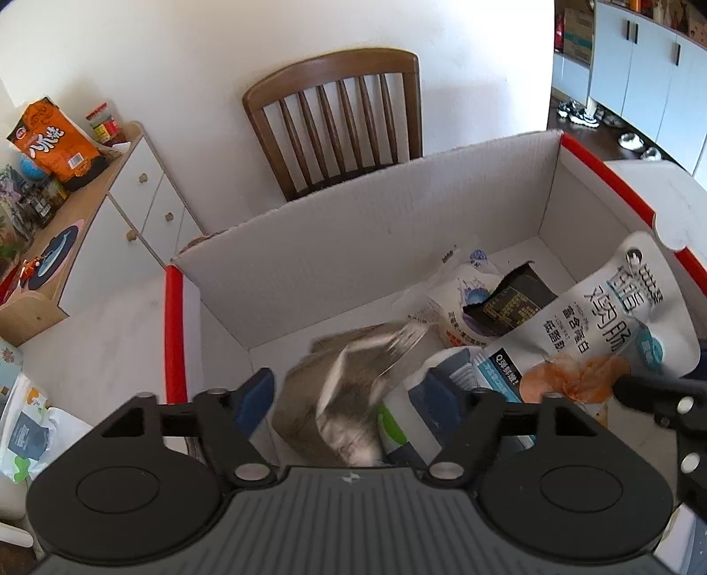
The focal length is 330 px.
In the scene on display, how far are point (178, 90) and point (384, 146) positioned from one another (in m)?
0.598

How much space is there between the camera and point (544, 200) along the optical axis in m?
0.228

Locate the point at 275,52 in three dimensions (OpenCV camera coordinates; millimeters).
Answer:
(-184, -600, 648)

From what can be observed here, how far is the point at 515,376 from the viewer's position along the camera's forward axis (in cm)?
14.5

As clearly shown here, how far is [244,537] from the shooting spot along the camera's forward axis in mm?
42

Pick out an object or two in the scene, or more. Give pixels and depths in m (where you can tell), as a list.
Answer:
- white cardboard box (362, 229): 0.198 m
- silver foil bag (348, 398)
- orange snack bag (52, 141)
- wooden chair (340, 119): 0.821 m
- white drawer cabinet (133, 207): 0.598 m

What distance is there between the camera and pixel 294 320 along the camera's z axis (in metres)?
0.242

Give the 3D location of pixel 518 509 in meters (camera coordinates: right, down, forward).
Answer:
(0.030, 0.038, 0.044)

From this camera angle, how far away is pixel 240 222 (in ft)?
3.350

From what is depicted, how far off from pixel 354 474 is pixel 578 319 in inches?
5.03

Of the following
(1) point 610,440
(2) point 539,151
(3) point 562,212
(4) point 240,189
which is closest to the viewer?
(1) point 610,440

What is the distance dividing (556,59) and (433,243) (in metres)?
2.796

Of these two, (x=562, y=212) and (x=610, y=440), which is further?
(x=562, y=212)

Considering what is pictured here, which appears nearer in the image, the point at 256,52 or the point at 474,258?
the point at 474,258

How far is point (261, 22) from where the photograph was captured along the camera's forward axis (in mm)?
574

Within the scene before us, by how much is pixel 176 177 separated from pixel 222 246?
2.803 feet

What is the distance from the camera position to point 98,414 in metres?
0.239

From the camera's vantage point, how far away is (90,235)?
43.7 centimetres
